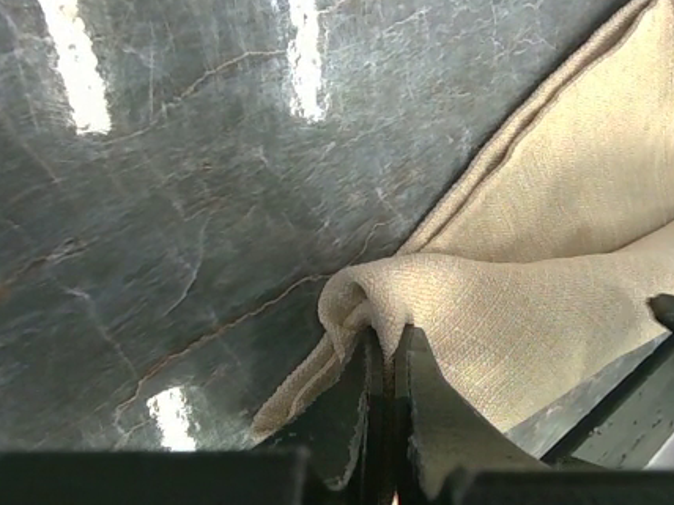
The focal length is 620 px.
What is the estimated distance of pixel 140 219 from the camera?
4.31 inches

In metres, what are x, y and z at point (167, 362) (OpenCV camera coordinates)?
(-0.033, 0.022, 0.125)

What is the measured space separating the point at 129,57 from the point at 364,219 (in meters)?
0.065

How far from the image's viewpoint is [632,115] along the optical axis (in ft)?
0.685

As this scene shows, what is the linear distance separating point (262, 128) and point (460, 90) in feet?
0.187

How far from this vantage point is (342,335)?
14.6cm

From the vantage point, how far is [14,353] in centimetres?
10.4

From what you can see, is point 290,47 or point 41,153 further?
point 290,47

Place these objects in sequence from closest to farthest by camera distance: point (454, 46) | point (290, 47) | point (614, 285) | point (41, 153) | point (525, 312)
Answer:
point (41, 153)
point (290, 47)
point (454, 46)
point (525, 312)
point (614, 285)

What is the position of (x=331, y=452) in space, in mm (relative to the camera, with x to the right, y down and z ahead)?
(-1, 25, 77)

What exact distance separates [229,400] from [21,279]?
0.054 meters

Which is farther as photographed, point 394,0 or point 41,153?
point 394,0

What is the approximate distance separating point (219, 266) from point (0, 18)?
0.055 metres

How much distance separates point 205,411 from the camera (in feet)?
0.446

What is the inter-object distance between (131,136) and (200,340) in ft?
0.146

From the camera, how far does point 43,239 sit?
0.329 feet

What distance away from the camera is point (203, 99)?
0.108 m

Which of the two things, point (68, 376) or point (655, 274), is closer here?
point (68, 376)

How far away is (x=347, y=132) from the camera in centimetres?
13.2

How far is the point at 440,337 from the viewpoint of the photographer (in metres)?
0.151

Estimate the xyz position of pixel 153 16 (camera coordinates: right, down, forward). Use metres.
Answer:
(-0.028, -0.036, 0.098)

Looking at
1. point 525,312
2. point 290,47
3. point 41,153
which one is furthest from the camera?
point 525,312

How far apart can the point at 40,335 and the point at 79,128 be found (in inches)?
1.38
